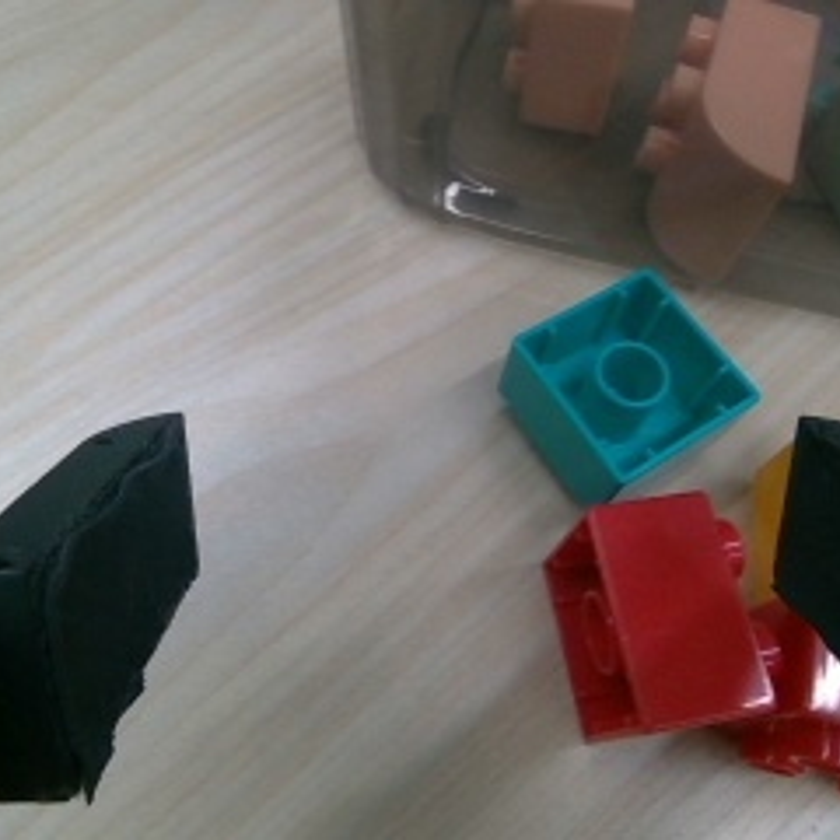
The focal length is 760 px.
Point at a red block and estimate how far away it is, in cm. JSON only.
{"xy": [645, 568], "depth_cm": 10.9}
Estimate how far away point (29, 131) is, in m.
0.179
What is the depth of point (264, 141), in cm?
18.1
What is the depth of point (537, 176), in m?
0.155
